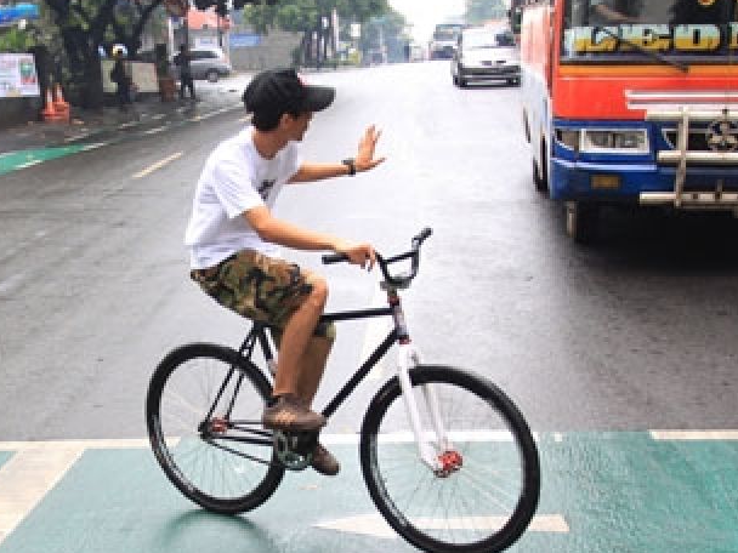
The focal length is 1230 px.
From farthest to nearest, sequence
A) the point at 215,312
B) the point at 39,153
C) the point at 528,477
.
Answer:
1. the point at 39,153
2. the point at 215,312
3. the point at 528,477

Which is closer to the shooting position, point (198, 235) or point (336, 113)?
point (198, 235)

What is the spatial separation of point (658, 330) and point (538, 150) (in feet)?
17.2

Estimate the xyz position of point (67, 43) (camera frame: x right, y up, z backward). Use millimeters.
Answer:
(-8097, 6270, -32971)

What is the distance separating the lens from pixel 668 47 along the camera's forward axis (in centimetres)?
910

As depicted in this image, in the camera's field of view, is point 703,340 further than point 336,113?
No

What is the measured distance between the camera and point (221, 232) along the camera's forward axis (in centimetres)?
468

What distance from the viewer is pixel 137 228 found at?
12.3m

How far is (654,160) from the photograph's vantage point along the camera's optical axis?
29.6ft

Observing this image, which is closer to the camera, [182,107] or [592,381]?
[592,381]

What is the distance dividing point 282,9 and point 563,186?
228 feet

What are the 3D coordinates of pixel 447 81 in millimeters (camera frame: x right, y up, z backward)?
(2283, 5749, -37279)

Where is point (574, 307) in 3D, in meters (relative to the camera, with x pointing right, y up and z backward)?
(1.38, -0.21, -8.46)

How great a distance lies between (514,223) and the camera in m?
11.8

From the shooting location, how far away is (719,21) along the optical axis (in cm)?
907

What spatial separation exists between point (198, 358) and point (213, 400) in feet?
0.62

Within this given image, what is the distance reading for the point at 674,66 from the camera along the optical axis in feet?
29.6

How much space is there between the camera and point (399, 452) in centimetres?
459

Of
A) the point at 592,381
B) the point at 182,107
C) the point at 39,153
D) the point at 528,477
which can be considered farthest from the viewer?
the point at 182,107

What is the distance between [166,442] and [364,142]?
61.0 inches

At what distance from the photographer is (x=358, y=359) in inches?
287

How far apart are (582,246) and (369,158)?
227 inches

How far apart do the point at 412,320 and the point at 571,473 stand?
2918mm
